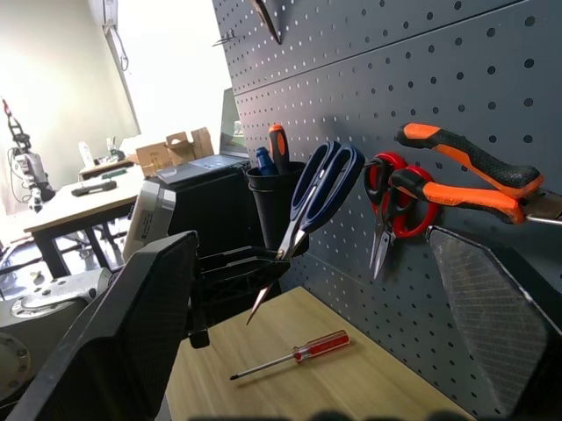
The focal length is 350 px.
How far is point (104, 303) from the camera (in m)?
0.068
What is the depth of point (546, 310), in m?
0.062
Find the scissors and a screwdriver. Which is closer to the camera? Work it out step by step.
Scissors: at (320, 193), depth ≈ 26.7 cm
Screwdriver: at (314, 348), depth ≈ 49.4 cm
Depths: 26.7 < 49.4
Closer: scissors
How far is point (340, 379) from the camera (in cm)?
44.6
